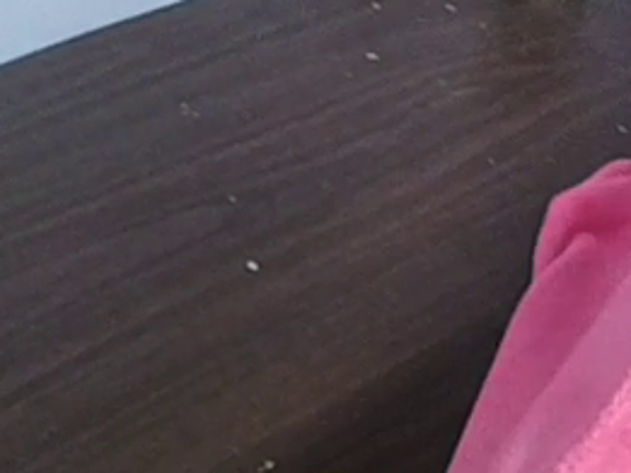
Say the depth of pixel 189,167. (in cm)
Around 44.8 centimetres.
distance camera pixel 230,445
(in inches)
Roughly 12.1 inches from the viewpoint.
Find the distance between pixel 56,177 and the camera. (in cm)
Maybe 44.0 centimetres.
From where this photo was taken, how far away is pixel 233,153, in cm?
About 45.8 centimetres from the camera.
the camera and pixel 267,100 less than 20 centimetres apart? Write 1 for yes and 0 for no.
0
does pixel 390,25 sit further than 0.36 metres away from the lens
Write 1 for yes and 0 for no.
1
